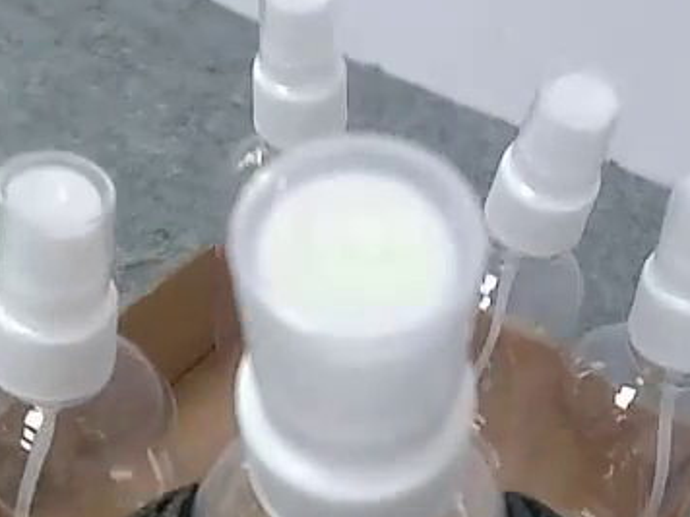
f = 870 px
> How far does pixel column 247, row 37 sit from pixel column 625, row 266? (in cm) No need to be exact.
23 centimetres.
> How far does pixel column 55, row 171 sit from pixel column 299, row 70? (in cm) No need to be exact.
8 centimetres.
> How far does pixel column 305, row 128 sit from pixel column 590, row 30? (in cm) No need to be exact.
23 centimetres.
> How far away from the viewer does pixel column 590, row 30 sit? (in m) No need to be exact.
0.40 metres.
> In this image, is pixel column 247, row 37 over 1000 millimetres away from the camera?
No.
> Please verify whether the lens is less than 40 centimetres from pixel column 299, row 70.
Yes.
